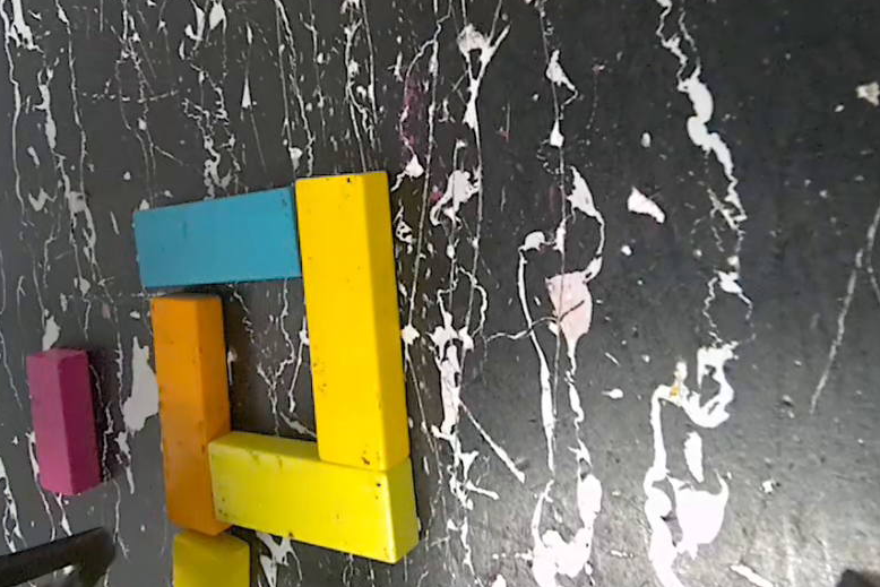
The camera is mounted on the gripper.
1. To pick up the yellow block at (x=338, y=507), how wide is it across?
1. 1.6 cm 2. 0.8 cm 3. 3.1 cm
3
2. how far away is the yellow block at (x=338, y=507) from the orange block at (x=188, y=319)
1. 9.2 cm 2. 4.5 cm
1
3. Which is further into the scene, the magenta-pink block at (x=60, y=376) or the teal block at (x=218, y=239)?
1. the magenta-pink block 2. the teal block
1
